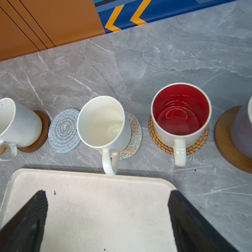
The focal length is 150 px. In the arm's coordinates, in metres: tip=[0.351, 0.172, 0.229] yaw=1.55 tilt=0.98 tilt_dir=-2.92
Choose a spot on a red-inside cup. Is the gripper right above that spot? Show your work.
Red-inside cup: pixel (180, 115)
Where the gripper would land: (148, 194)
Offset right in the image ≈ 0.077 m
Offset up in the image ≈ 0.130 m
Image right, in the arm's axes = (cos(yaw), sin(yaw)) = (cos(1.55), sin(1.55)) = (0.021, 1.000)
Image up, in the arm's axes = (-sin(yaw), cos(yaw)) = (-1.000, 0.021)
Move = offset right × image right + offset up × image up = 0.077 × (0.021, 1.000) + 0.130 × (-1.000, 0.021) = (-0.128, 0.080) m
Target = tip + move = (0.351, 0.172) + (-0.128, 0.080) = (0.223, 0.252) m
Length of the move = √((-0.128)² + 0.080²) = 0.151 m
Lined up (within 0.02 m)? 0.151 ≥ 0.02, so no
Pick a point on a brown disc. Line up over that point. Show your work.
Brown disc: pixel (44, 132)
Where the gripper would land: (148, 194)
Offset right in the image ≈ -0.249 m
Offset up in the image ≈ 0.134 m
Image right, in the arm's axes = (cos(yaw), sin(yaw)) = (cos(1.55), sin(1.55)) = (0.021, 1.000)
Image up, in the arm's axes = (-sin(yaw), cos(yaw)) = (-1.000, 0.021)
Move = offset right × image right + offset up × image up = -0.249 × (0.021, 1.000) + 0.134 × (-1.000, 0.021) = (-0.139, -0.246) m
Target = tip + move = (0.351, 0.172) + (-0.139, -0.246) = (0.212, -0.074) m
Length of the move = √((-0.139)² + (-0.246)²) = 0.283 m
Lined up to begin with (within 0.02 m)? 0.283 ≥ 0.02, so no
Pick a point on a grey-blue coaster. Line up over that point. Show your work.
Grey-blue coaster: pixel (64, 132)
Where the gripper would land: (148, 194)
Offset right in the image ≈ -0.191 m
Offset up in the image ≈ 0.130 m
Image right, in the arm's axes = (cos(yaw), sin(yaw)) = (cos(1.55), sin(1.55)) = (0.021, 1.000)
Image up, in the arm's axes = (-sin(yaw), cos(yaw)) = (-1.000, 0.021)
Move = offset right × image right + offset up × image up = -0.191 × (0.021, 1.000) + 0.130 × (-1.000, 0.021) = (-0.134, -0.188) m
Target = tip + move = (0.351, 0.172) + (-0.134, -0.188) = (0.217, -0.016) m
Length of the move = √((-0.134)² + (-0.188)²) = 0.231 m
Lined up to begin with (within 0.02 m)? 0.231 ≥ 0.02, so no
